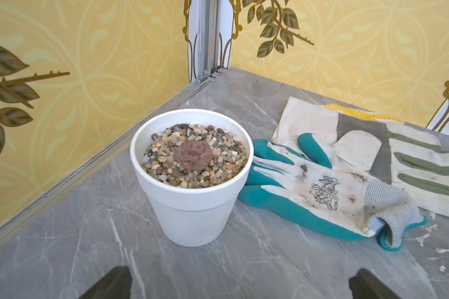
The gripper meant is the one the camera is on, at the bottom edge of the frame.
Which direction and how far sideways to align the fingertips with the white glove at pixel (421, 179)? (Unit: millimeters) Right 242 mm
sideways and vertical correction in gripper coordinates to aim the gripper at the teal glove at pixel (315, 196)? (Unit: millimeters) Right 88 mm, then down 69 mm
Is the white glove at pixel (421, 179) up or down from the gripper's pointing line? Down
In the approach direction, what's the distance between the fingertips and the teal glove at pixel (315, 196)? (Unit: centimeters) 14.1 cm
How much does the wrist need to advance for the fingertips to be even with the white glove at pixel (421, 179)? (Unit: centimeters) 18.7 cm
